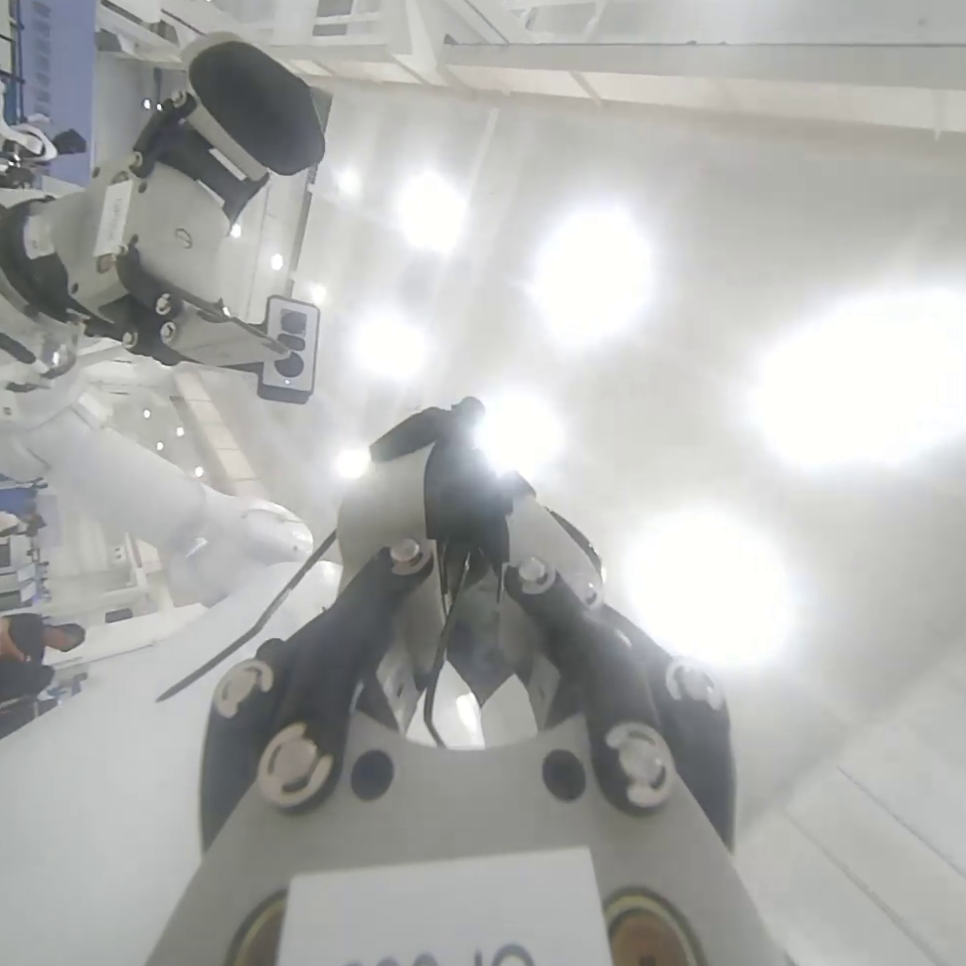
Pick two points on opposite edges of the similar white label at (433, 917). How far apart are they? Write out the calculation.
True span ~ 3.4 cm
Edges: (286, 917), (602, 917)
Span in the image = 602 - 286 = 316 px
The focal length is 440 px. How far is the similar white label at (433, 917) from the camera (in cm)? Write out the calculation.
Distance from the camera = focal length * true span / span in the image = 440 * 3.4 / 316 = 4.7 cm
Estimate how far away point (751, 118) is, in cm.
352.2
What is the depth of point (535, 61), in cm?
421.8
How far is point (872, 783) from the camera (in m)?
3.408
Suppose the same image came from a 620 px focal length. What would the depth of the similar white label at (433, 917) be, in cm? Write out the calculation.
Distance from the camera = focal length * true span / span in the image = 620 * 3.4 / 316 = 6.7 cm
